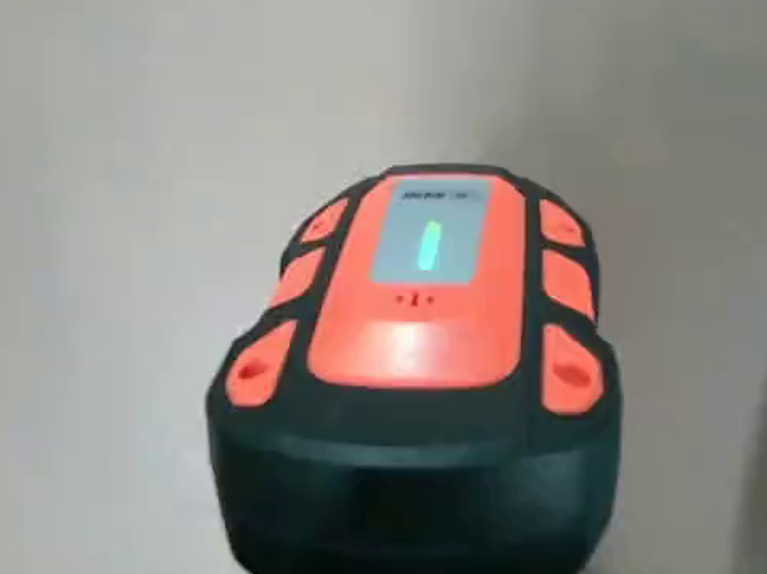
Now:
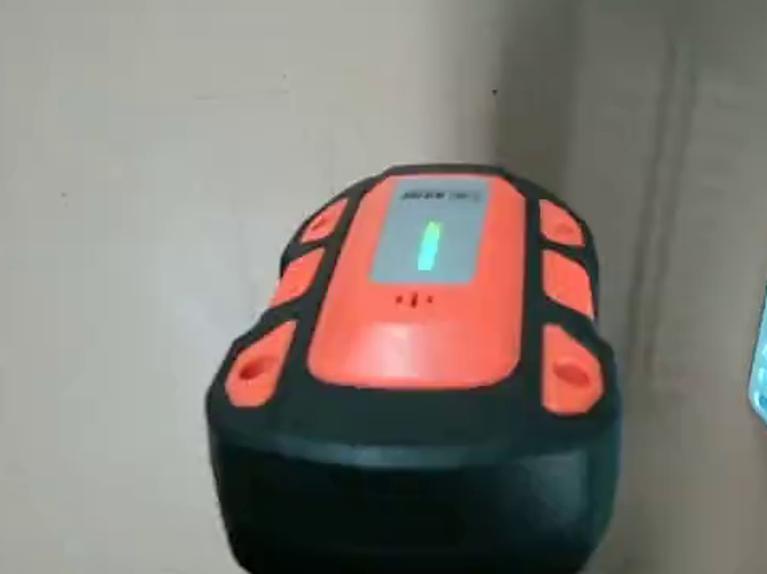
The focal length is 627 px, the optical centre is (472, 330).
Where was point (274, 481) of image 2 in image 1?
on the gripper
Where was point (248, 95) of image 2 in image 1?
hidden
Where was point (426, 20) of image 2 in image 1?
[733, 167]
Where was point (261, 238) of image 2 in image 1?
hidden
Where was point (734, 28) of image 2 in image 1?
out of view
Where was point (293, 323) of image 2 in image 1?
on the gripper
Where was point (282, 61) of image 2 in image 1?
hidden
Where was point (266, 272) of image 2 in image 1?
hidden
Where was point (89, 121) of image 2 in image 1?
hidden
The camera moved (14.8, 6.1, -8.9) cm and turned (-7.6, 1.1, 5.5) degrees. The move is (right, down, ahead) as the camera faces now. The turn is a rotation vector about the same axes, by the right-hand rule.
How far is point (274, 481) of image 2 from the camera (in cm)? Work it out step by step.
In image 1: it moves with the camera, so can't triangulate
Estimated depth ≈ 7.3 cm
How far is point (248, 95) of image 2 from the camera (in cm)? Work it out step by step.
In image 1: hidden, so can't triangulate
Estimated depth ≈ 40.6 cm
